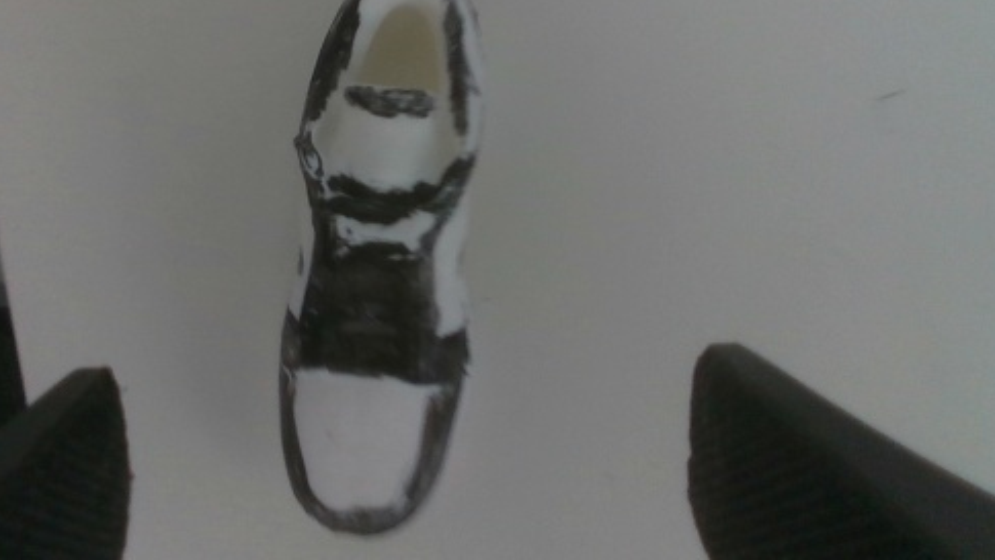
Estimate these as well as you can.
> Project the fingertip-to-shoe seen at (378, 232) vector onto the approach axis: how long is it in centimetres? A rough figure will do. Digits only.
13
> Tell me if the tool tip is pointed at the shoe seen at (378, 232) with no more than 4 centimeters of miss. Answer yes or no.
Yes.
